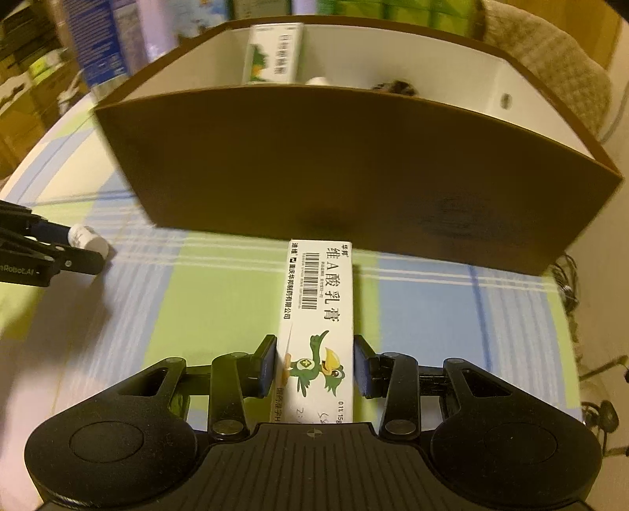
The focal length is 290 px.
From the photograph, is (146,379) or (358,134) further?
(358,134)

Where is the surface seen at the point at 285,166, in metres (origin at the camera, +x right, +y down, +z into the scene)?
(-0.015, -0.058, 0.153)

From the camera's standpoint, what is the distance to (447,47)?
240mm

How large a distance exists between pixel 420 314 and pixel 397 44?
0.300m

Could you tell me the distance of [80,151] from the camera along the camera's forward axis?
31.0 cm

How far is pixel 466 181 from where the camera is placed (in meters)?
0.138

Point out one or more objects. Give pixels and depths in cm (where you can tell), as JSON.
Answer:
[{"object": "white medicine carton", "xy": [273, 54], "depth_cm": 25.0}, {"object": "long white ointment box", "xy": [318, 314], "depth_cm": 13.8}, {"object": "quilted cushion", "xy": [551, 59]}, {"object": "brown cardboard box", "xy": [353, 166], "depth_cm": 14.6}]

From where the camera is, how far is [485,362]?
16.2 centimetres

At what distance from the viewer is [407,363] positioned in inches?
3.50

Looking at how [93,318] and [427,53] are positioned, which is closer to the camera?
[93,318]

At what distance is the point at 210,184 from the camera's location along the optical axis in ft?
0.564

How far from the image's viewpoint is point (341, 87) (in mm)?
109

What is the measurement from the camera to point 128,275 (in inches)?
7.84

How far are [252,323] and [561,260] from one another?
27.4cm

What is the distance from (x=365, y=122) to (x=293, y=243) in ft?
0.268

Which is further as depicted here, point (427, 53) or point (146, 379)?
point (427, 53)

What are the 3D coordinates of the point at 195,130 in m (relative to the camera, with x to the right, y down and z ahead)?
(-0.064, -0.076, 0.136)

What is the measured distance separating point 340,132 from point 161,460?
0.461ft
